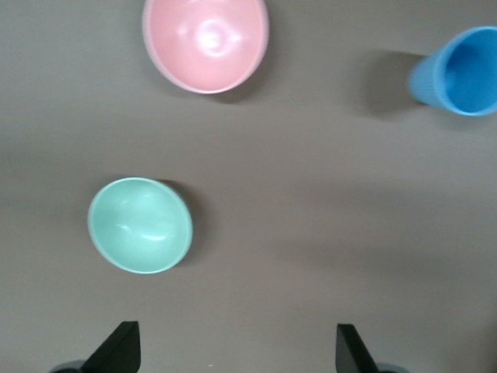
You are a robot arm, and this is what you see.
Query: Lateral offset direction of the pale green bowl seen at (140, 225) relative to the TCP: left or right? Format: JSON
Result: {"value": "left"}
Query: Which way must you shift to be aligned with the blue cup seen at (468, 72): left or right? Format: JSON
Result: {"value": "right"}
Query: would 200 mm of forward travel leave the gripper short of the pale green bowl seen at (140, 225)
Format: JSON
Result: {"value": true}
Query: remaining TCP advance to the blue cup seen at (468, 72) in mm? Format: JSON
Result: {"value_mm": 252}
